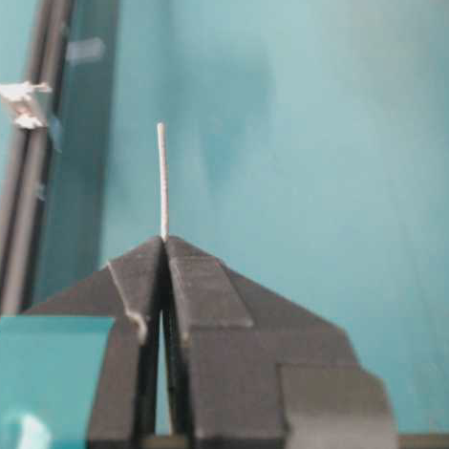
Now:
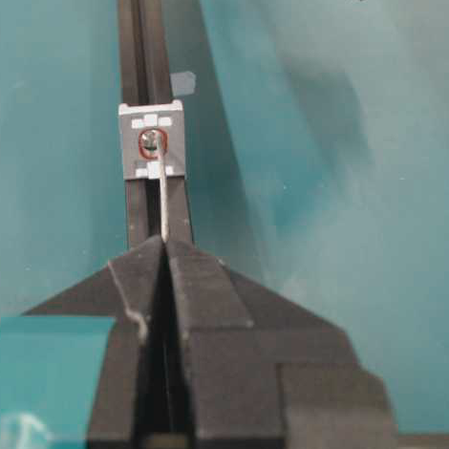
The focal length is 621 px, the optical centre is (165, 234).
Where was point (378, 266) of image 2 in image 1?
[179, 180]
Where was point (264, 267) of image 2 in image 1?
[109, 179]
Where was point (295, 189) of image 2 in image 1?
[145, 130]
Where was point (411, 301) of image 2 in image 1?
[190, 201]
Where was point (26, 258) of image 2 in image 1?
out of view
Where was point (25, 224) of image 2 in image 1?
out of view
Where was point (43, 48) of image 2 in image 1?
[8, 25]
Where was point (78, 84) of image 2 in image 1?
[26, 54]
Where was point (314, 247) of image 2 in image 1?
[144, 168]
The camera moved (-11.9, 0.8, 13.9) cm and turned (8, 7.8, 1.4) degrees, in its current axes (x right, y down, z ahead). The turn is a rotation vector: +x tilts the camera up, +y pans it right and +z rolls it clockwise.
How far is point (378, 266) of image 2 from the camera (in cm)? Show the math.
In image 1: (179, 180)
Lens distortion: small
With the camera's turn undone = (179, 180) rotated by (-8, -7.8, -1.4) degrees = (94, 268)
Disparity in x = 94 - 378 = -284 px
Pixels from centre = 94 - 165 = -71 px
Depth = (focal length × move right - pixels from centre × move ahead) / disparity = (621 × (-11.9) - (-71) × 13.9) / (-284) = (-7389.9 - (-986.9)) / (-284) = -6403 / (-284) = 22.5 cm
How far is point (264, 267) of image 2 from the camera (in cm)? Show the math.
In image 1: (109, 179)
Lens distortion: small
With the camera's turn undone = (109, 179) rotated by (-8, -7.8, -1.4) degrees = (22, 268)
Disparity in x = 22 - 264 = -242 px
Pixels from centre = 22 - 165 = -143 px
Depth = (focal length × move right - pixels from centre × move ahead) / disparity = (621 × (-11.9) - (-143) × 13.9) / (-242) = (-7389.9 - (-1987.7)) / (-242) = -5402.2 / (-242) = 22.3 cm
